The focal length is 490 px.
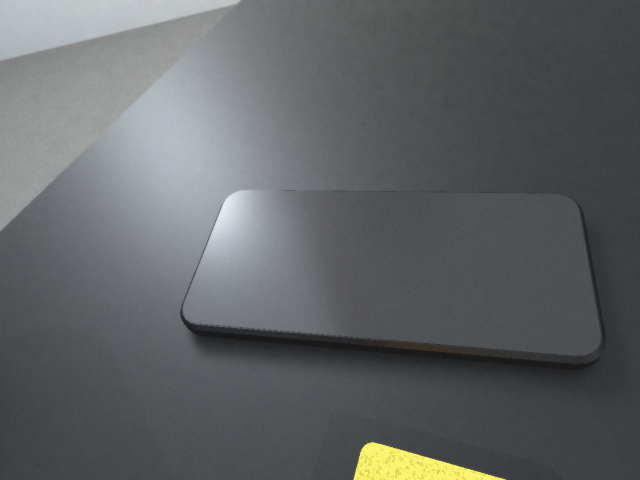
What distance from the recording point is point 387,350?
0.570ft

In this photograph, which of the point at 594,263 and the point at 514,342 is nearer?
the point at 514,342

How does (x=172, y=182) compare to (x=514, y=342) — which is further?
(x=172, y=182)

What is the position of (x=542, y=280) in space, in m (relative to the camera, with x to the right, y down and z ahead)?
(0.080, 0.015, 0.175)

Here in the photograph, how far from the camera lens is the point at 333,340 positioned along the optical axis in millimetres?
176

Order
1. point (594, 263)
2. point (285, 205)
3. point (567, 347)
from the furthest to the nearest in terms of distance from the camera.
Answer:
point (285, 205) → point (594, 263) → point (567, 347)

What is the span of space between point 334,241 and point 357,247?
10 millimetres

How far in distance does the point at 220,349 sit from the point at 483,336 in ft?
0.321

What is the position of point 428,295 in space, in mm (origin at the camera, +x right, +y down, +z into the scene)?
(40, 20, 179)

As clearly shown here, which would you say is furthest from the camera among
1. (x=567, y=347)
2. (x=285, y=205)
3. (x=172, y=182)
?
(x=172, y=182)

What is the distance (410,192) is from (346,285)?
0.054 meters

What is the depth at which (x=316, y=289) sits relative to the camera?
0.190m

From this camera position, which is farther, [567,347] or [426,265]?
[426,265]

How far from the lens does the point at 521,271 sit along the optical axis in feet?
0.586

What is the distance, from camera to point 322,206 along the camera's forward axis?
21.6cm

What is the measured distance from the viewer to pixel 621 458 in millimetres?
144

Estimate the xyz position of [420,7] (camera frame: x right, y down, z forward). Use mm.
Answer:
(66, -154, 323)

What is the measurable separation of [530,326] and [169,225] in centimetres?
16.6

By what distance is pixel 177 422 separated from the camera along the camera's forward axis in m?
0.175

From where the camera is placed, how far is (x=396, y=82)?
277 millimetres

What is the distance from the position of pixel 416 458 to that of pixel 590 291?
88 millimetres

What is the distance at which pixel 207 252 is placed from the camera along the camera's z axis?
0.695 feet

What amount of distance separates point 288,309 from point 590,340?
0.341 ft
